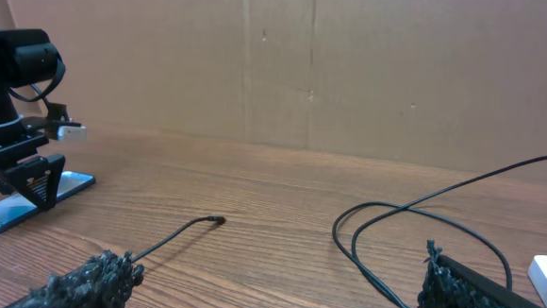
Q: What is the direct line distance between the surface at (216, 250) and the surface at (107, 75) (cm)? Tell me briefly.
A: The straight-line distance between the surface at (216, 250) and the surface at (107, 75) is 62.4 cm.
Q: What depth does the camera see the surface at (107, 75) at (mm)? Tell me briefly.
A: The distance between the lens and the surface at (107, 75) is 783 mm.
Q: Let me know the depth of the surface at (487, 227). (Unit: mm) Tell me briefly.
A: The range from the camera to the surface at (487, 227) is 409 mm.
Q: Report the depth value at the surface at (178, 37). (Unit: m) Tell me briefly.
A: Measured from the camera, the surface at (178, 37) is 0.676 m away.
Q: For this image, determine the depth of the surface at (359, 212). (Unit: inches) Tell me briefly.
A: Measured from the camera, the surface at (359, 212) is 17.5 in away.
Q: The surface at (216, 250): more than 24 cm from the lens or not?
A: Yes
